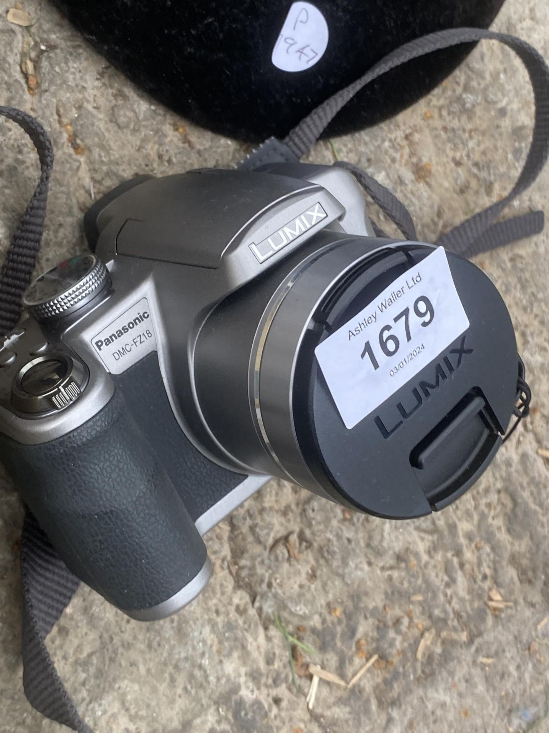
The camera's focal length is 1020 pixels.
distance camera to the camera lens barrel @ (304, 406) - 0.23m
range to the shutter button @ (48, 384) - 0.23m
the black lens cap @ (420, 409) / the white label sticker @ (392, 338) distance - 0.02m
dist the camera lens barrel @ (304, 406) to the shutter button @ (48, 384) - 0.06m
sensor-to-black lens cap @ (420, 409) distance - 0.25m
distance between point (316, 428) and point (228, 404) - 0.03m
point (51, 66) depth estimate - 0.30m
